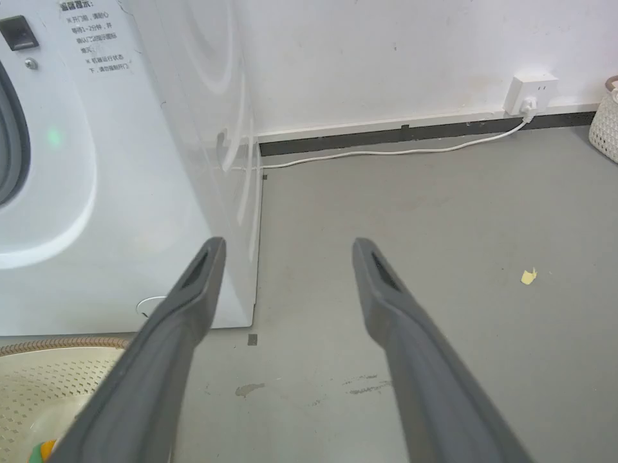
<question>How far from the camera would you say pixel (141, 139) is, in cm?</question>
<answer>About 27.9 centimeters</answer>
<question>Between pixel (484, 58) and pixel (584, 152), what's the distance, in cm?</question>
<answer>About 39.1 centimeters</answer>
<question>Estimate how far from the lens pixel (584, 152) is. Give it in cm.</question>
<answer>About 89.3 centimeters</answer>
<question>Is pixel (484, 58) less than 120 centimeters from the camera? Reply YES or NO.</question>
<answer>YES</answer>
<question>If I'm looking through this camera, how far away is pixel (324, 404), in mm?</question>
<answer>About 481 millimeters</answer>
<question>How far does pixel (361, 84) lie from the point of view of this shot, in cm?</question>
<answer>About 80.5 centimeters</answer>
